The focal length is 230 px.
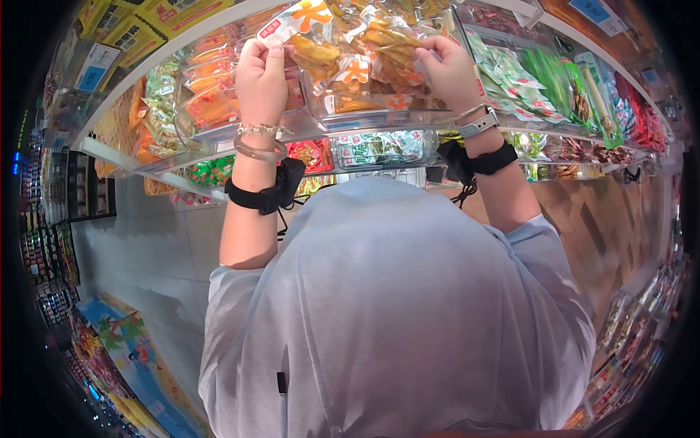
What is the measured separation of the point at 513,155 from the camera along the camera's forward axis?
22.9 cm

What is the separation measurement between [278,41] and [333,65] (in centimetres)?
7.9

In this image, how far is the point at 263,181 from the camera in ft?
0.764

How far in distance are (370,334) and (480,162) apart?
23.7 cm

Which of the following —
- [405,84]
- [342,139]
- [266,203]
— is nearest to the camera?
[266,203]

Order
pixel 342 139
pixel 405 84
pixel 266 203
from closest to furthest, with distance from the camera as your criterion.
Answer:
pixel 266 203, pixel 405 84, pixel 342 139

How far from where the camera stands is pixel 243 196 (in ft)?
0.759

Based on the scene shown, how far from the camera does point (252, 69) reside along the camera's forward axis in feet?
0.582

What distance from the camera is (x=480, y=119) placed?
21.9 centimetres

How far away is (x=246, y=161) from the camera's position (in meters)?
0.218

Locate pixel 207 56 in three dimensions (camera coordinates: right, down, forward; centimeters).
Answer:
(-26.4, -26.1, 26.0)

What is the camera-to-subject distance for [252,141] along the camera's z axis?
0.205 m

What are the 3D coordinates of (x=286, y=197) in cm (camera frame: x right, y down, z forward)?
(-9.9, -1.0, 29.9)

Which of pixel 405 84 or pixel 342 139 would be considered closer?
pixel 405 84

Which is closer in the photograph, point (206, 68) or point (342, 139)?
point (206, 68)

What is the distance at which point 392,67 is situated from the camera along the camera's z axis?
0.288 m

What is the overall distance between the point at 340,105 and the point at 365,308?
0.278 m

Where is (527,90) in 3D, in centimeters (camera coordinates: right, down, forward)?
(34.3, -23.0, 30.9)

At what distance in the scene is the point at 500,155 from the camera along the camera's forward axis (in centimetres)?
23.3

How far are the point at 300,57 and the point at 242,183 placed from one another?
16.0cm

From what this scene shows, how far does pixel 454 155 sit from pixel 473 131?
0.056m

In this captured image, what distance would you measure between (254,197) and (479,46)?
525mm
